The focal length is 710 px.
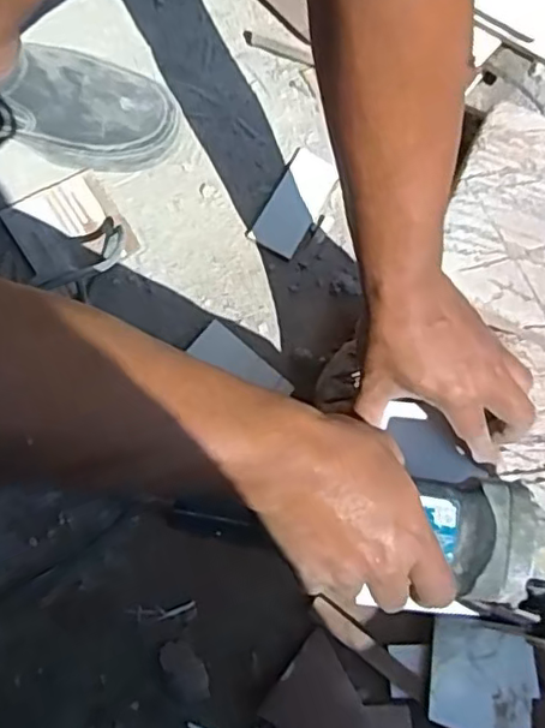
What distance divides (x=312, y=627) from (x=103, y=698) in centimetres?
16.5

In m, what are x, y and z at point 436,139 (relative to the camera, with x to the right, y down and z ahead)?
(0.086, -0.118, 0.377)

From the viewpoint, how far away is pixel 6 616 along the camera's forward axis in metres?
0.530

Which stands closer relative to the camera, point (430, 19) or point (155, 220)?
point (430, 19)

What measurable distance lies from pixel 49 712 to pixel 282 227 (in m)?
0.439

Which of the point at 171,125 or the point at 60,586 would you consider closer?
the point at 60,586

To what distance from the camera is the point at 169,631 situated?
0.541 meters

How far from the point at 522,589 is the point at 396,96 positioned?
282 mm

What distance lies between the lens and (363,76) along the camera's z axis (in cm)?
35.5

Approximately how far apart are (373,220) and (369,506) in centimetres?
16.3

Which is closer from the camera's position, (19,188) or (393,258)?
(393,258)

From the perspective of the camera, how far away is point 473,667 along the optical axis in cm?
53.9

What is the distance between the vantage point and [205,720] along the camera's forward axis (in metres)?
0.525

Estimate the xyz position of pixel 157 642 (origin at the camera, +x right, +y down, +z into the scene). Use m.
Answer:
(-0.088, 0.211, 0.539)

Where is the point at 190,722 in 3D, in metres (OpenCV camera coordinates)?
(-0.061, 0.263, 0.523)

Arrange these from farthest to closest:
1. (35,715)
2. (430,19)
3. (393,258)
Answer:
(35,715) → (393,258) → (430,19)

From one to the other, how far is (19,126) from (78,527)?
0.330 m

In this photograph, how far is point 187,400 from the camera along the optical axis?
1.069 feet

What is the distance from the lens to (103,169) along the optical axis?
0.623 metres

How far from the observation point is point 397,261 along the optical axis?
431mm

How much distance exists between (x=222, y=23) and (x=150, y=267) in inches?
10.92

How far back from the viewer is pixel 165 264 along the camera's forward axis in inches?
24.40

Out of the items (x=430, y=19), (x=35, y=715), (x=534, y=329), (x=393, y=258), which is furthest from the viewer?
(x=534, y=329)
